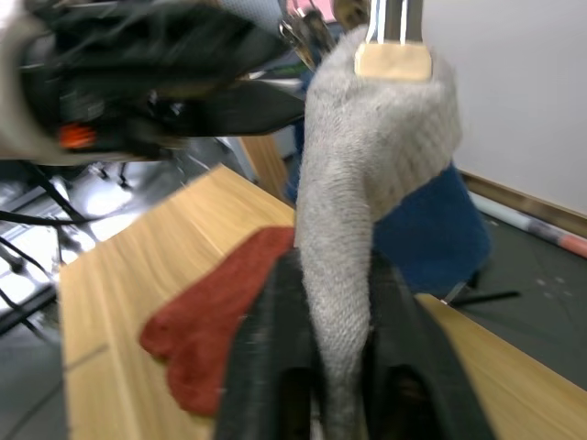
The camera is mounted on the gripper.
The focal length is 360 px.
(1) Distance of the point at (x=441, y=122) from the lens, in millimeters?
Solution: 79mm
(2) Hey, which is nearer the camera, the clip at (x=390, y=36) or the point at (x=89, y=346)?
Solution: the clip at (x=390, y=36)
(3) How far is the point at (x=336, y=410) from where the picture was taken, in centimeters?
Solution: 6.1cm
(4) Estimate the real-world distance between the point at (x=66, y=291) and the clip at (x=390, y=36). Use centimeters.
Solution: 49.9cm
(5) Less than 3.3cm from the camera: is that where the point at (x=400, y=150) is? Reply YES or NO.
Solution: NO
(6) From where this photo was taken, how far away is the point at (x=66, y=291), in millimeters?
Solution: 450mm
